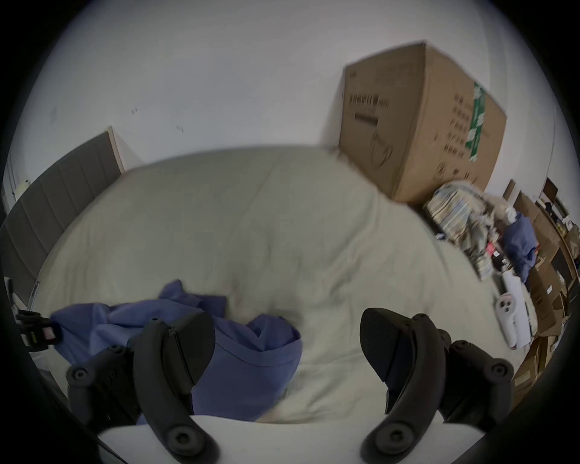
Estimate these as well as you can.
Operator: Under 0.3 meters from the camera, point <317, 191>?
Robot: nope
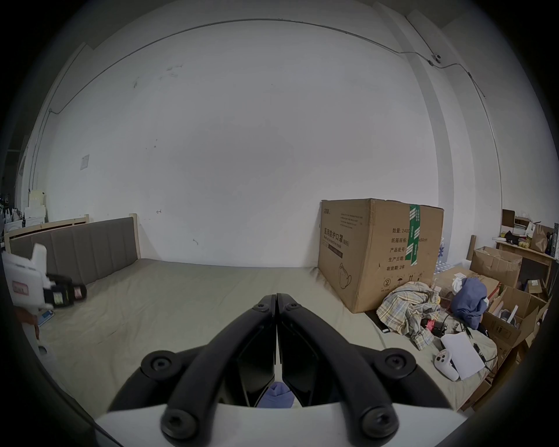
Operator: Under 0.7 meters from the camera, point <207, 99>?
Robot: nope
